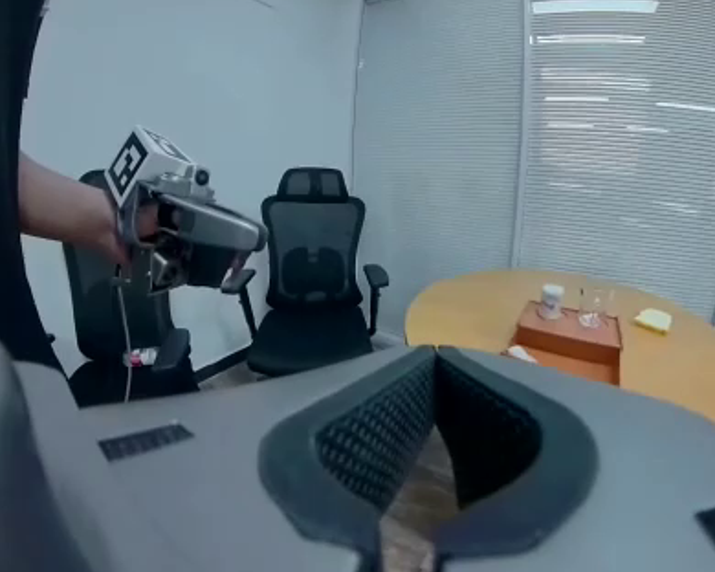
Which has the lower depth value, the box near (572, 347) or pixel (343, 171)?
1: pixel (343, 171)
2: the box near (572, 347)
2: the box near (572, 347)

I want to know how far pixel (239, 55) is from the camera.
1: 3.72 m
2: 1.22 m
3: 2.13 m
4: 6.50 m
2: 1.22 m

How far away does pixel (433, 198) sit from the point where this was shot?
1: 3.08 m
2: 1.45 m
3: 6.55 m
2: 1.45 m

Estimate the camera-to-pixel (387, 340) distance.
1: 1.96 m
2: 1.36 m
1: 1.96 m

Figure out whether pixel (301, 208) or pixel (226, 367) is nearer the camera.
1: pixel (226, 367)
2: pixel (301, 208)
2: pixel (301, 208)

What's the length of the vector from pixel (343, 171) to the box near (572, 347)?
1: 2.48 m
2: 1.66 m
2: 1.66 m

